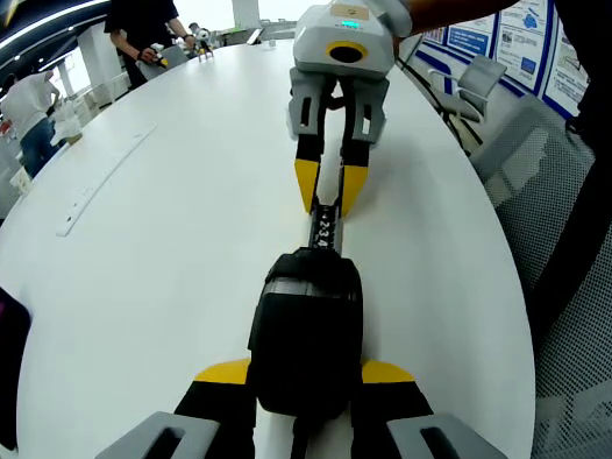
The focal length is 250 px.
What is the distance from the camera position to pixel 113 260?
212 mm

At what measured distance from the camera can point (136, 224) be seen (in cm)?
24.5

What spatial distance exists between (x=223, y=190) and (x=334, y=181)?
127 mm

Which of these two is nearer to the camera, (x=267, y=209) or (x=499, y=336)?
(x=499, y=336)

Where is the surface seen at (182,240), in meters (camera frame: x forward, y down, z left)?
(0.225, 0.009, 0.124)

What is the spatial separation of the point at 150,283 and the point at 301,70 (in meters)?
0.233

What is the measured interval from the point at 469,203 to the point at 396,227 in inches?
4.62

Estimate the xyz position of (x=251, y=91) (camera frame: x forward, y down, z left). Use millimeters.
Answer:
(518, -334, 130)

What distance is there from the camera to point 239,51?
3.688ft

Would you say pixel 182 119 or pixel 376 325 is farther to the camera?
pixel 182 119

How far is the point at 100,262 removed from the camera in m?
0.210

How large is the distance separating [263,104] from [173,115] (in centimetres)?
22.0

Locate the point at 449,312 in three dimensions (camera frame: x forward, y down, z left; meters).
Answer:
(0.168, 0.066, -0.117)

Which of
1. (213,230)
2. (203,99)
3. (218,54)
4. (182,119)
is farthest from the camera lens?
(218,54)

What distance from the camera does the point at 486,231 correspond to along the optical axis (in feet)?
0.727

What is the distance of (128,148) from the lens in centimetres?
39.0

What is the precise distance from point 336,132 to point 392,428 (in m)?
0.364

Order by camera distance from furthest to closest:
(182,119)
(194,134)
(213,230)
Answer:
(182,119)
(194,134)
(213,230)

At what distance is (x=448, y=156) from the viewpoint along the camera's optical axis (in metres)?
0.314

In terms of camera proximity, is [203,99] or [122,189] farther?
[203,99]

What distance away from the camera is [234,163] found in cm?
30.6

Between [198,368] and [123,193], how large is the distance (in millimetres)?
283

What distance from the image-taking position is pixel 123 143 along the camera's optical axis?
412 millimetres
